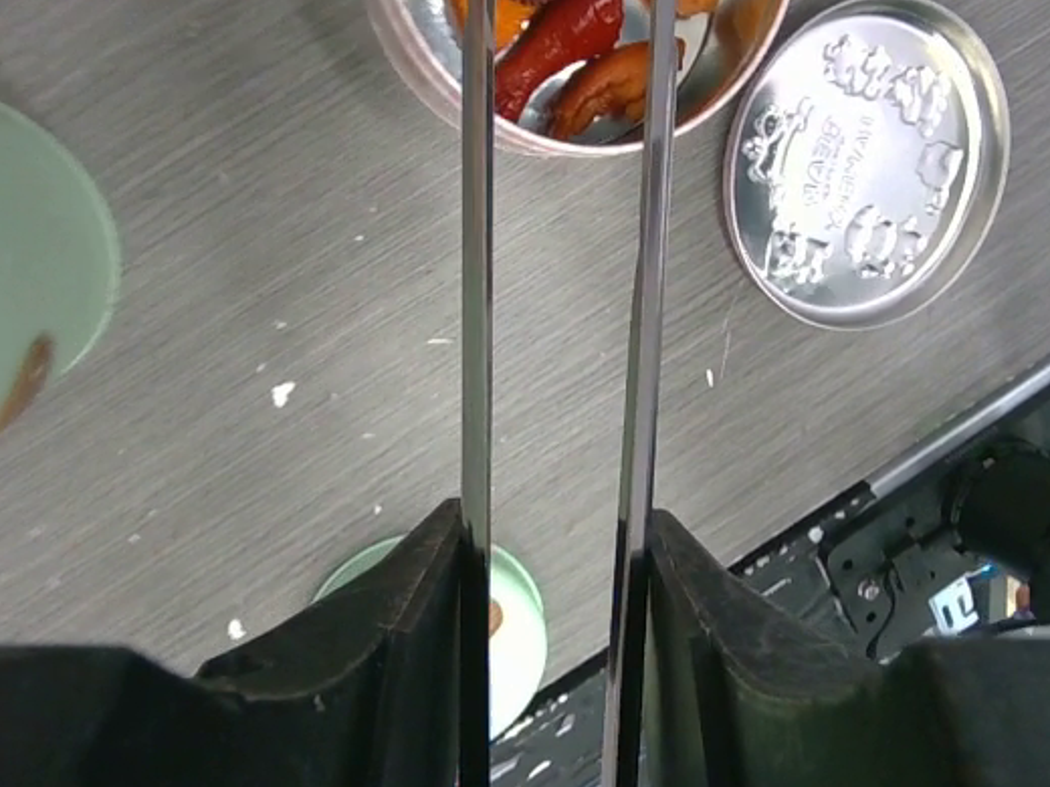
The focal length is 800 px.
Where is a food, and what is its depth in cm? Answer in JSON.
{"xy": [608, 87], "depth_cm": 28.4}
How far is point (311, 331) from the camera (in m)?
0.307
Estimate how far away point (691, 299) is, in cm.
34.9
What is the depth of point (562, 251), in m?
0.325
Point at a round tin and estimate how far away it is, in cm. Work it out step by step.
Location: (869, 148)
Edge pixels: (813, 323), (920, 0)
Size in the image = sqrt((920 - 813)**2 + (323 - 0)**2) = 340 px
Physical size ~ 14.0 cm
Depth = focal length * physical size / size in the image = 800 * 14.0 / 340 = 32.9 cm
